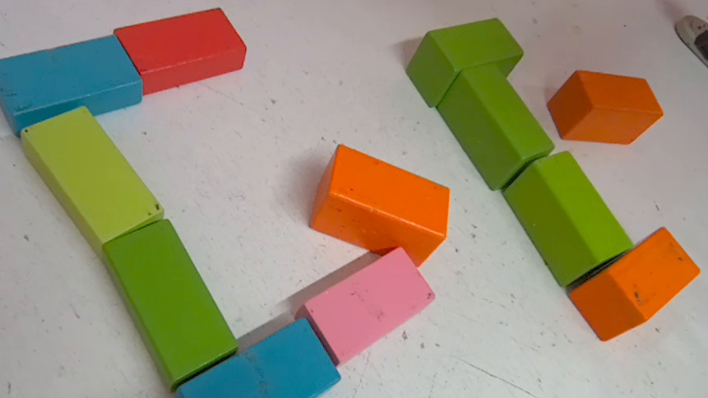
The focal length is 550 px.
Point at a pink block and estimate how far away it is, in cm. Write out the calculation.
Position in the image: (387, 293)
Edges: (349, 278), (386, 334)
Size in pixels = sqrt((386 - 349)^2 + (334 - 278)^2) = 67 px
True size ≈ 2.8 cm
Distance from the camera = focal length * true size / size in pixels = 550 * 2.8 / 67 = 23.0 cm
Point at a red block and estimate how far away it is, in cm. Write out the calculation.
Position in the image: (190, 47)
Edges: (132, 61), (238, 36)
Size in pixels = sqrt((238 - 132)^2 + (61 - 36)^2) = 109 px
True size ≈ 5.7 cm
Distance from the camera = focal length * true size / size in pixels = 550 * 5.7 / 109 = 28.8 cm
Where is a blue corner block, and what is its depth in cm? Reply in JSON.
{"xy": [283, 372], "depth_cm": 21.7}
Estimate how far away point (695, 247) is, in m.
0.350
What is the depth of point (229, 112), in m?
0.287
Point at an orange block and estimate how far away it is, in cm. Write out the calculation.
Position in the image: (381, 208)
Edges: (321, 184), (446, 234)
Size in pixels = sqrt((446 - 321)^2 + (234 - 184)^2) = 135 px
True size ≈ 6.2 cm
Distance from the camera = focal length * true size / size in pixels = 550 * 6.2 / 135 = 25.3 cm
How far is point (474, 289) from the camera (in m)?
0.284
